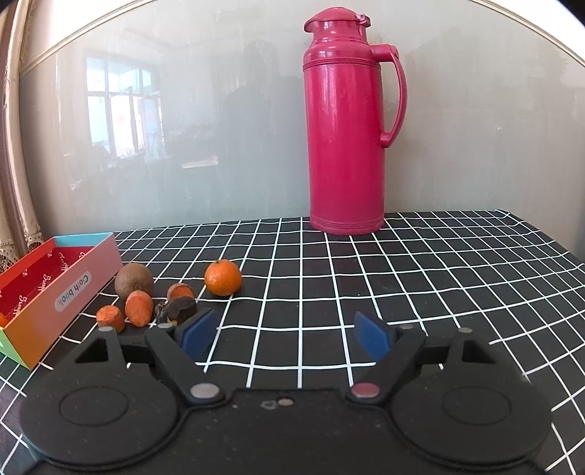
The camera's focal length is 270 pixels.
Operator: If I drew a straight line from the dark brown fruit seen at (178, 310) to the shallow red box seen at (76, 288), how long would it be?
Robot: That's roughly 17.4 cm.
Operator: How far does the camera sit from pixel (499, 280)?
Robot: Looks like 27.0 cm.
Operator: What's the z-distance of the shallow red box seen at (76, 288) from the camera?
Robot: Looks like 26.2 cm.
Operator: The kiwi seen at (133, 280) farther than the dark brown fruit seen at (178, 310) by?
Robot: The kiwi seen at (133, 280) is farther by 4.8 cm.
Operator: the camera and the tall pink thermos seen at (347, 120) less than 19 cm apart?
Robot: No.
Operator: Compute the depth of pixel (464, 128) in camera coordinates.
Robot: 44.8 cm, roughly.
